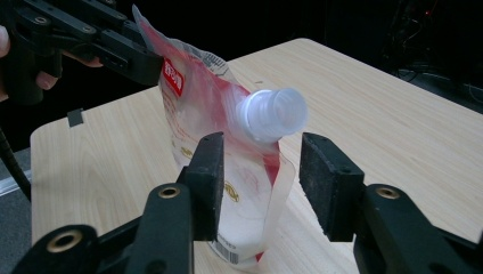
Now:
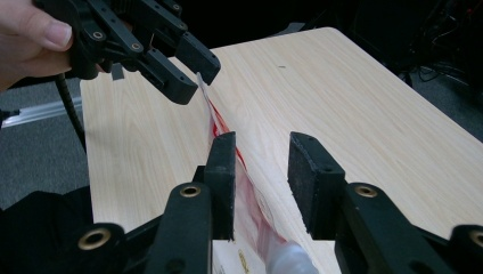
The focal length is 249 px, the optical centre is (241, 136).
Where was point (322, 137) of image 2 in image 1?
hidden
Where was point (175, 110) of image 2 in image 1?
[144, 148]
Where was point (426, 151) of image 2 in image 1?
[441, 141]
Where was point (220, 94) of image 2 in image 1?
[193, 120]
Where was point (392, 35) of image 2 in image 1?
[364, 45]
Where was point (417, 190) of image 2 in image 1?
[447, 188]
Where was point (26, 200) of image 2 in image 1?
out of view
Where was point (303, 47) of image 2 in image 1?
[278, 59]
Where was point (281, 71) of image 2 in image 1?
[259, 86]
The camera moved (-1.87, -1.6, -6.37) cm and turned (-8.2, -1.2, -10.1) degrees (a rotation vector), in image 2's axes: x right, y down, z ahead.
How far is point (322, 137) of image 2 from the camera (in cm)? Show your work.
Match in image 1: hidden, so can't triangulate
Depth by eye: about 40.3 cm
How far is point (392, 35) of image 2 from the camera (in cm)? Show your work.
Match in image 1: (364, 45)
Lens distortion: small
Corrected for the turn = (364, 45) rotated by (8.2, 1.2, 10.1) degrees = (397, 27)
Shift in y = 27 - 35 = -8 px, too small to triangulate
Depth by eye: about 134.7 cm
